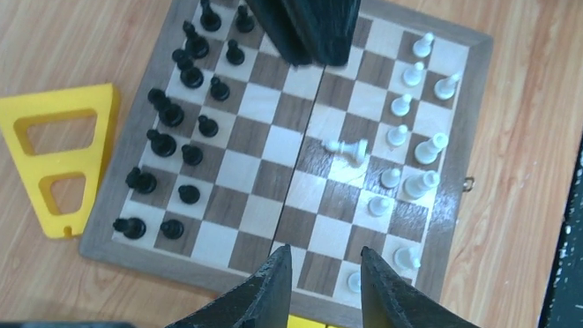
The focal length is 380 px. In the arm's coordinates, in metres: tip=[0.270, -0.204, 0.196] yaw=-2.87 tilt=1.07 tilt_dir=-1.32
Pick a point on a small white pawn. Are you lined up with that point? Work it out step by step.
Small white pawn: at (401, 103)
Where the gripper would land, going straight down: (317, 267)
Error right in the picture ≈ 0.070 m
Error up in the picture ≈ 0.141 m
Picture right, in the arm's axes = (cos(yaw), sin(yaw)) = (cos(-2.87), sin(-2.87)) = (-0.963, -0.268)
Picture up, in the arm's axes = (-sin(yaw), cos(yaw)) = (0.268, -0.963)
Move = error right × picture right + error up × picture up = 0.070 × (-0.963, -0.268) + 0.141 × (0.268, -0.963) = (-0.030, -0.155) m
Goal = tip + move = (0.270, -0.204) + (-0.030, -0.155) = (0.240, -0.359) m
Length of the move = √((-0.030)² + (-0.155)²) = 0.158 m
Lined up (within 0.02 m)? 0.158 ≥ 0.02, so no
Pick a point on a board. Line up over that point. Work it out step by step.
Board: at (287, 193)
Where the gripper would land, going straight down: (317, 267)
Error right in the picture ≈ -0.026 m
Error up in the picture ≈ 0.059 m
Picture right, in the arm's axes = (cos(yaw), sin(yaw)) = (cos(-2.87), sin(-2.87)) = (-0.963, -0.268)
Picture up, in the arm's axes = (-sin(yaw), cos(yaw)) = (0.268, -0.963)
Move = error right × picture right + error up × picture up = -0.026 × (-0.963, -0.268) + 0.059 × (0.268, -0.963) = (0.041, -0.050) m
Goal = tip + move = (0.270, -0.204) + (0.041, -0.050) = (0.311, -0.254) m
Length of the move = √(0.041² + (-0.050)²) = 0.065 m
Lined up already (within 0.02 m)? 0.065 ≥ 0.02, so no
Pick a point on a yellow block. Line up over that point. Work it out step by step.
Yellow block: at (25, 110)
Where the gripper would land, going straight down: (317, 267)
Error right in the picture ≈ -0.245 m
Error up in the picture ≈ 0.124 m
Picture right, in the arm's axes = (cos(yaw), sin(yaw)) = (cos(-2.87), sin(-2.87)) = (-0.963, -0.268)
Picture up, in the arm's axes = (-sin(yaw), cos(yaw)) = (0.268, -0.963)
Move = error right × picture right + error up × picture up = -0.245 × (-0.963, -0.268) + 0.124 × (0.268, -0.963) = (0.269, -0.054) m
Goal = tip + move = (0.270, -0.204) + (0.269, -0.054) = (0.539, -0.258) m
Length of the move = √(0.269² + (-0.054)²) = 0.274 m
Lined up already (within 0.02 m)? 0.274 ≥ 0.02, so no
